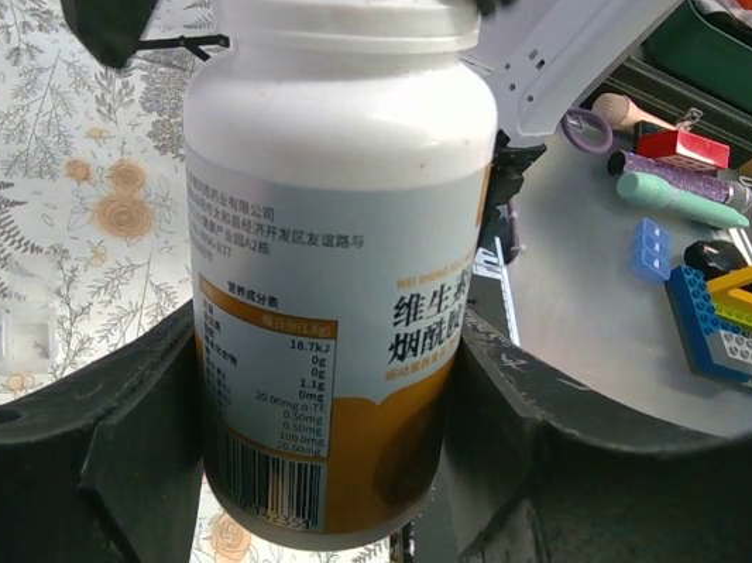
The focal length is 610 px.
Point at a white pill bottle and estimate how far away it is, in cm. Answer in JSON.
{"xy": [340, 110], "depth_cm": 7.7}
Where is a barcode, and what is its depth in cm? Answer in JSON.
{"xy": [270, 484], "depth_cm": 10.4}
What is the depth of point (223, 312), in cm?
9.5
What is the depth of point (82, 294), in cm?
44.2
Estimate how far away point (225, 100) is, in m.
0.081
